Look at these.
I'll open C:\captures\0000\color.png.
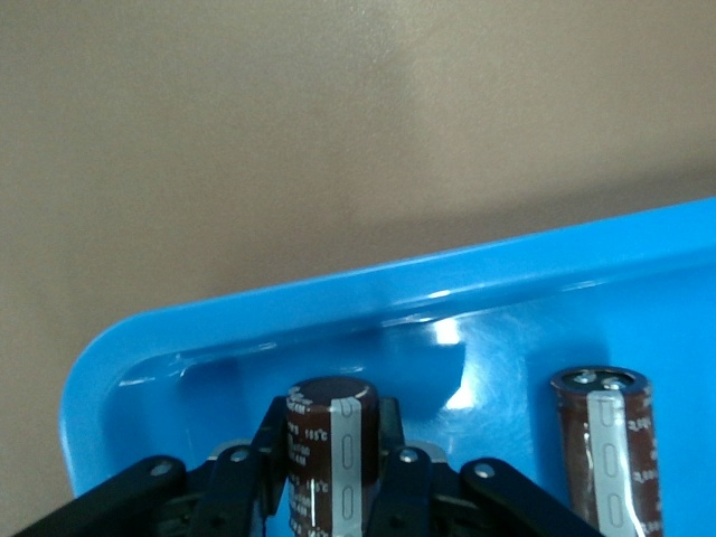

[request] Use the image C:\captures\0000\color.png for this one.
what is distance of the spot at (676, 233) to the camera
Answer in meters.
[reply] 0.124 m.
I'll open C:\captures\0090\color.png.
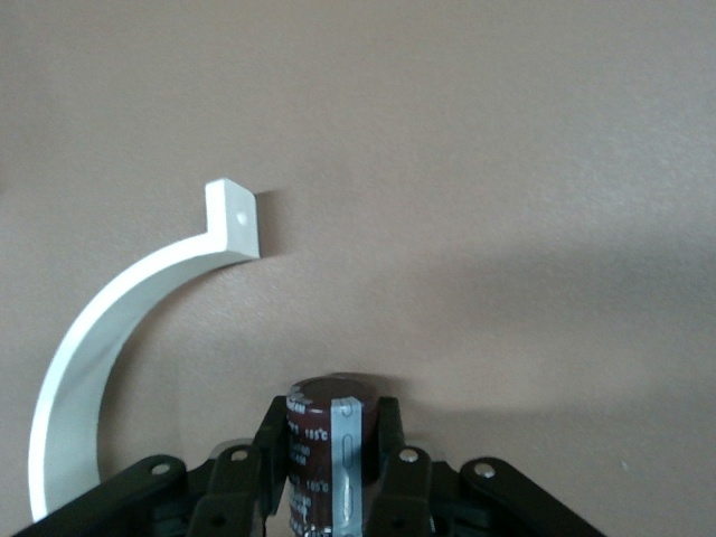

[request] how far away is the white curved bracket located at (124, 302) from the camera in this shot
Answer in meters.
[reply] 0.154 m.
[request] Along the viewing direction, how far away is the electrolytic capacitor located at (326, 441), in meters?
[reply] 0.126 m.
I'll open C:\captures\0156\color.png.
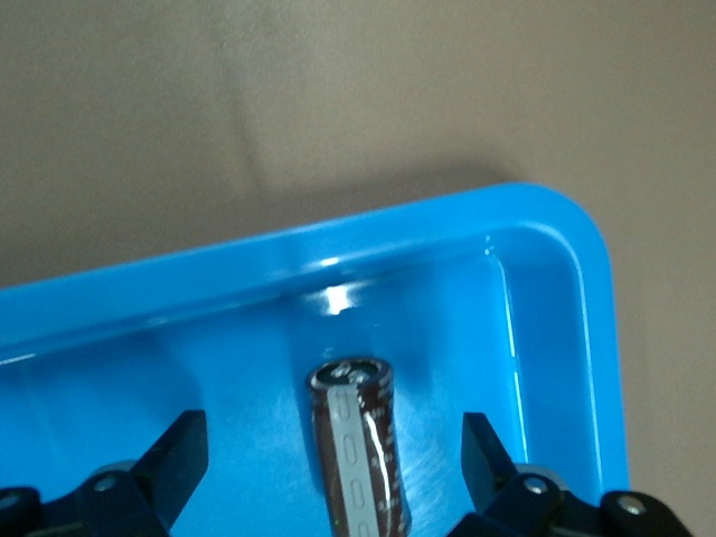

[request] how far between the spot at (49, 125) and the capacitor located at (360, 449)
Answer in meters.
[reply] 0.139 m.
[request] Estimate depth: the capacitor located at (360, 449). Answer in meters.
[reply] 0.136 m.
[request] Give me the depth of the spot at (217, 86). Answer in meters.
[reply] 0.142 m.
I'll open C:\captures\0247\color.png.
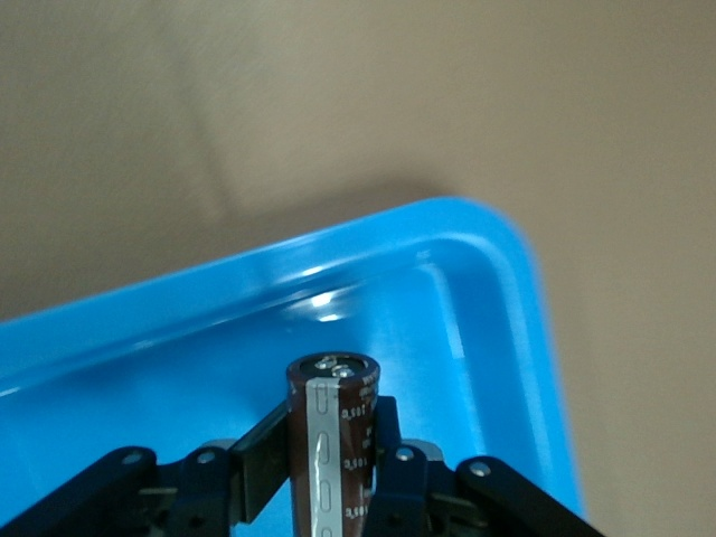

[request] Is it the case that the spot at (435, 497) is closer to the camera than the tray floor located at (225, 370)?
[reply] Yes.
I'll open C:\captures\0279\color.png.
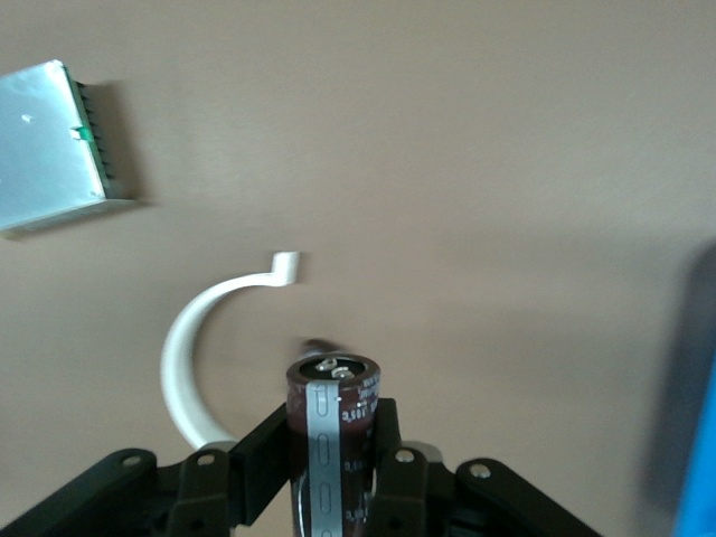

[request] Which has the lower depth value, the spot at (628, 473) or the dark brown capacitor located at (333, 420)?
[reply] The dark brown capacitor located at (333, 420).
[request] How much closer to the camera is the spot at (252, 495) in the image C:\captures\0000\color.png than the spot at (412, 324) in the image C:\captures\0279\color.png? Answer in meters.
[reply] 0.243 m.
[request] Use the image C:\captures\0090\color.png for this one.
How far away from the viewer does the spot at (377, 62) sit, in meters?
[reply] 0.161 m.
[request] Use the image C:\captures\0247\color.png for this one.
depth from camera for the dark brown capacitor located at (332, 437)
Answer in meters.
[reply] 0.123 m.
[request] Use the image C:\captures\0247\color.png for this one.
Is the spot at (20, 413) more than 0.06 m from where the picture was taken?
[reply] Yes.
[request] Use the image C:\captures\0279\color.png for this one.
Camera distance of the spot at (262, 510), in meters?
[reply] 0.099 m.
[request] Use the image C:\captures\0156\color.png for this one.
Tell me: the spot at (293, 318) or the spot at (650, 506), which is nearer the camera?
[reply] The spot at (650, 506).
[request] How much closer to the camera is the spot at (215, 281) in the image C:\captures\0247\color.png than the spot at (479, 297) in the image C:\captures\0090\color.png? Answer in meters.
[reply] 0.027 m.
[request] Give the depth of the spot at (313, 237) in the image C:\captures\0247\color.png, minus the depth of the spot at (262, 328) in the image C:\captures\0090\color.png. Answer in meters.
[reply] -0.032 m.
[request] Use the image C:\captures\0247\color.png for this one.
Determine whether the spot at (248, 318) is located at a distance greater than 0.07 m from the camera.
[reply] Yes.
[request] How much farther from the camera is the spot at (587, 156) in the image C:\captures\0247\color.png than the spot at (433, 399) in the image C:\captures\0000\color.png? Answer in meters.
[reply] 0.037 m.
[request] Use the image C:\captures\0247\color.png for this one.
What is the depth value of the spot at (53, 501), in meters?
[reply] 0.095 m.
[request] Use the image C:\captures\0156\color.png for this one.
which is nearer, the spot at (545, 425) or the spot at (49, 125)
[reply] The spot at (49, 125).
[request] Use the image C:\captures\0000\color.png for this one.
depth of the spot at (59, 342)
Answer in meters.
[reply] 0.160 m.
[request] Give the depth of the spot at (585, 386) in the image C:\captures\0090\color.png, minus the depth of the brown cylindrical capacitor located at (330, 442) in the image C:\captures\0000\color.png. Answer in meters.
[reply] 0.026 m.
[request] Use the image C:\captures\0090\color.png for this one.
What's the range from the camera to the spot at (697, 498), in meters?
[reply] 0.143 m.
